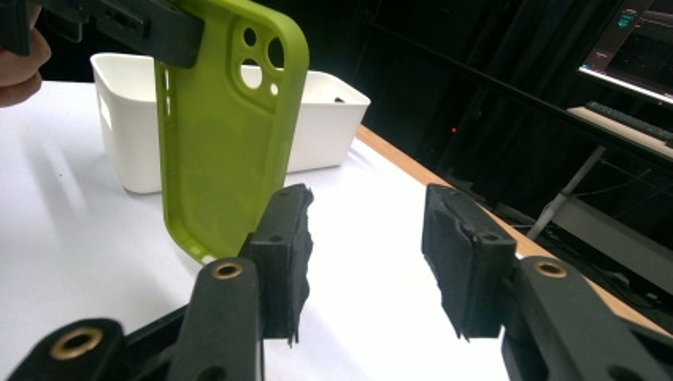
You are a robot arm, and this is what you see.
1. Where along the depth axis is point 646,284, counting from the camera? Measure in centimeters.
Depth: 166.3 centimeters.
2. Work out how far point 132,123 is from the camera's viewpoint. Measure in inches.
The depth is 10.2 inches.
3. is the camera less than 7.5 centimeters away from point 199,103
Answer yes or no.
no
